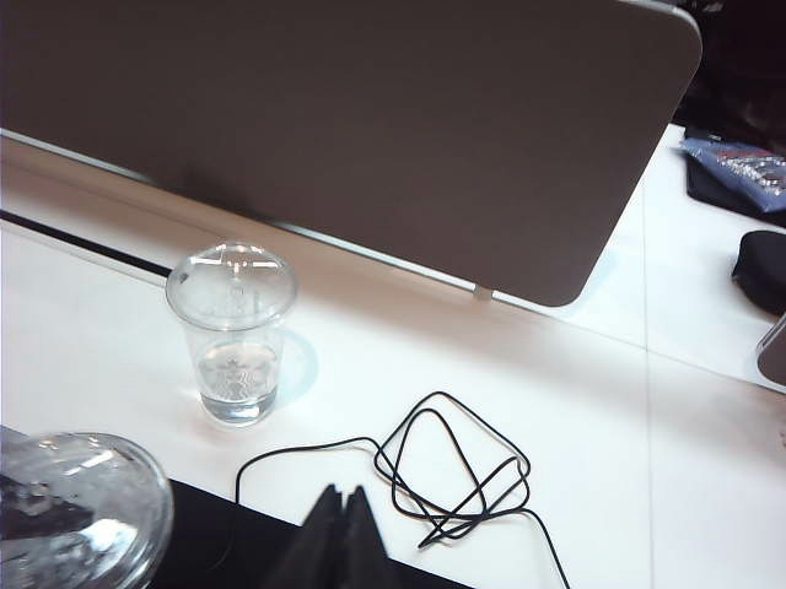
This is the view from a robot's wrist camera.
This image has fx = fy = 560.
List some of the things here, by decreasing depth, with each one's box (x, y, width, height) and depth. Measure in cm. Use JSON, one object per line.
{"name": "black pouch", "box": [685, 128, 101, 99], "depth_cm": 96.8}
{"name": "black pouch", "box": [732, 231, 54, 84], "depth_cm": 73.6}
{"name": "dark desk divider panel", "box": [2, 0, 698, 304], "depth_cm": 52.8}
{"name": "thin black cable", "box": [205, 391, 365, 198], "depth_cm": 47.5}
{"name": "clear plastic lid", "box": [166, 242, 131, 88], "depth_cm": 42.1}
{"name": "clear plastic cup", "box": [166, 242, 131, 185], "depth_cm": 41.2}

